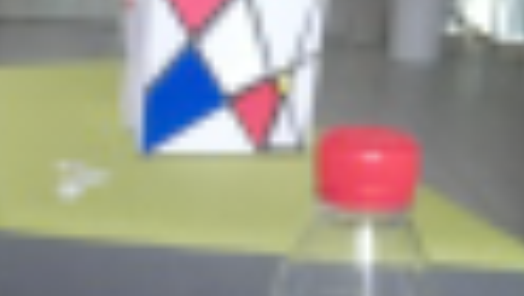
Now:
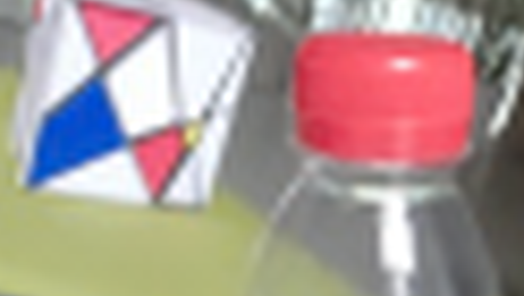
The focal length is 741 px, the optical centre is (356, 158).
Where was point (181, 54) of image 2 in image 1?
[263, 14]
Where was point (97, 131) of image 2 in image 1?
[197, 94]
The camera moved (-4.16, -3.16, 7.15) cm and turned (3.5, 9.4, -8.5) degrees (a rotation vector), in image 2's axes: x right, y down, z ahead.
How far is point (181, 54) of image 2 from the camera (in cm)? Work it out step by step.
Match in image 1: (263, 14)
Lens distortion: small
With the camera's turn undone = (263, 14) rotated by (-3.5, -9.4, 8.5) degrees = (158, 35)
Parallax in x = 158 - 181 = -23 px
Pixels from centre = 158 - 356 = -198 px
Depth = (focal length * move right - pixels from centre * move ahead) / parallax = (741 * (-4.16) - (-198) * 7.15) / (-23) = (-3082.56 - (-1415.7)) / (-23) = -1666.86 / (-23) = 72.5 cm
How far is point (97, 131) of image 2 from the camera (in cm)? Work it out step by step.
Match in image 1: (197, 94)
Lens distortion: too large to triangulate
Depth: about 71.9 cm
